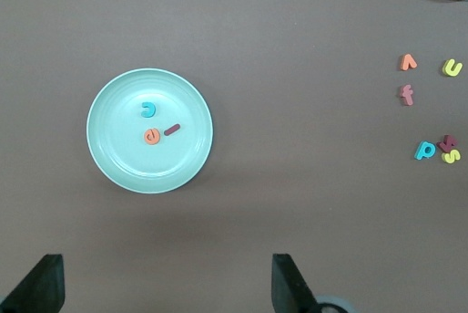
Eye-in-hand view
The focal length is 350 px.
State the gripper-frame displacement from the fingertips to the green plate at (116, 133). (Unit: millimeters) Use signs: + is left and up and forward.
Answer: [+112, +18, +408]
